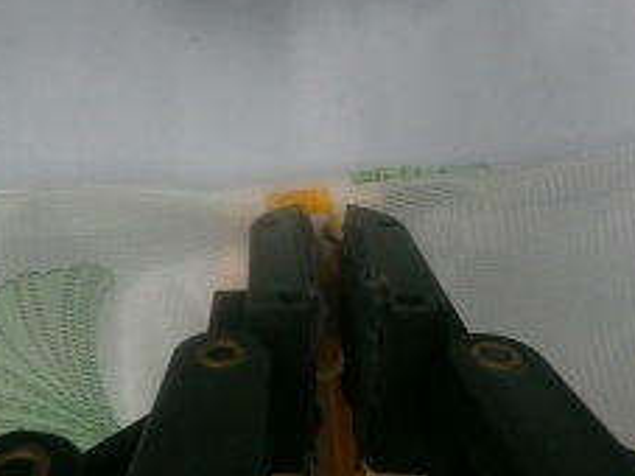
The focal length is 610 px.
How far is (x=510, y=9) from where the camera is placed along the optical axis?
13.2 cm

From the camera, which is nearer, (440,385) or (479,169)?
(440,385)

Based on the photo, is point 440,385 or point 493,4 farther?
point 493,4

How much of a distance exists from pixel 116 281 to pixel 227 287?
0.027m

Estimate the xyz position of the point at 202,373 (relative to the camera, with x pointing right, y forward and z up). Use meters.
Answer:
(-0.012, 0.064, -0.014)

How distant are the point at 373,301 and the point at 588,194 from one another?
66 mm

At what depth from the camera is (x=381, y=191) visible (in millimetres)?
121

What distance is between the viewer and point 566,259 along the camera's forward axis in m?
0.117

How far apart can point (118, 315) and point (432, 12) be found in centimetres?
9.0

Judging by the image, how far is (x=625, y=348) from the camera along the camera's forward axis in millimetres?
113

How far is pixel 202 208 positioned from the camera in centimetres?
11.9

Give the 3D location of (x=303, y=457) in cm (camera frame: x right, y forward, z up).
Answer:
(-0.2, 7.6, -2.7)

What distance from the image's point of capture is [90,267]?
0.377 feet

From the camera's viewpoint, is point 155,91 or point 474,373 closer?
point 474,373

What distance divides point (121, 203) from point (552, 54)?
9.3cm

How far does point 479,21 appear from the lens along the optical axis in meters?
0.132

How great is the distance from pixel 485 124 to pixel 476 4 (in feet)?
0.093

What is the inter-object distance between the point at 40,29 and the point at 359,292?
0.327ft

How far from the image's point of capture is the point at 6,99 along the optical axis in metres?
0.126

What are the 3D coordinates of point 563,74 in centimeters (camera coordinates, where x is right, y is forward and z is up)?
(5.0, 12.8, 3.3)

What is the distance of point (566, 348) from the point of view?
113mm
